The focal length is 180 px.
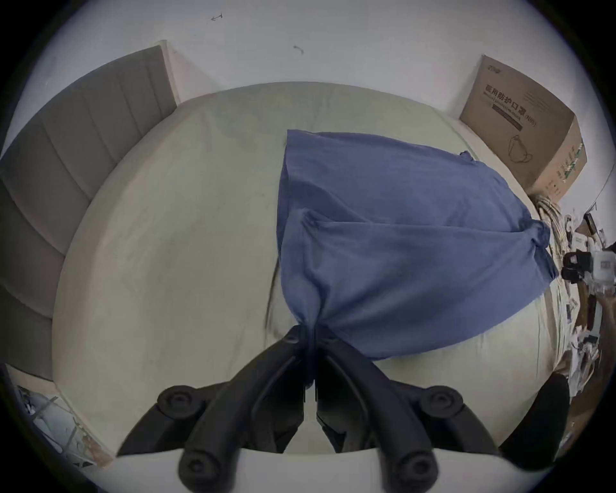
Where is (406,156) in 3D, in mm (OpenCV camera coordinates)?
(181, -169, 281)

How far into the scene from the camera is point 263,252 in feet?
0.59

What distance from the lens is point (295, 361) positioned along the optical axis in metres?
0.07

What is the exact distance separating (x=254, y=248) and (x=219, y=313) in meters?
0.07

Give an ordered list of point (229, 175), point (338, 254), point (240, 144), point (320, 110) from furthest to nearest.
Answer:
point (320, 110), point (240, 144), point (229, 175), point (338, 254)

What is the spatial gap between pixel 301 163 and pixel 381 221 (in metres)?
0.14

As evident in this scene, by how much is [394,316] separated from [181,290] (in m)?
0.21

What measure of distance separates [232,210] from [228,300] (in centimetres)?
11.0

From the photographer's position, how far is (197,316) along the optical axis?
14.5cm

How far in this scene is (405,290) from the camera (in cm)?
15.9

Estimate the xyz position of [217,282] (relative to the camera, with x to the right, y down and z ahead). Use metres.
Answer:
(-0.090, 0.035, 0.163)

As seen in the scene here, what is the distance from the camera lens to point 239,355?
5.21 inches

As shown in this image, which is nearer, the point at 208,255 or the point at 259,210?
the point at 208,255

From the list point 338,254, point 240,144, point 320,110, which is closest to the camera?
point 338,254

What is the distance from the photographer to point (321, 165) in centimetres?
24.8

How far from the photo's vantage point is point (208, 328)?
141mm

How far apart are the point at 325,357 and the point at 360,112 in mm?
533

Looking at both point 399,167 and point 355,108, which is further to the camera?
point 355,108

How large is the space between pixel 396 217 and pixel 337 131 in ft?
0.75

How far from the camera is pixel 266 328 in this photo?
0.479 feet

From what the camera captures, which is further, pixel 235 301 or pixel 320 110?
pixel 320 110

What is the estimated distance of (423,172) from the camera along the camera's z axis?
0.26 m

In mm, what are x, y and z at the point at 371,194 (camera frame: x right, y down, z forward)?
(82, -70, 223)
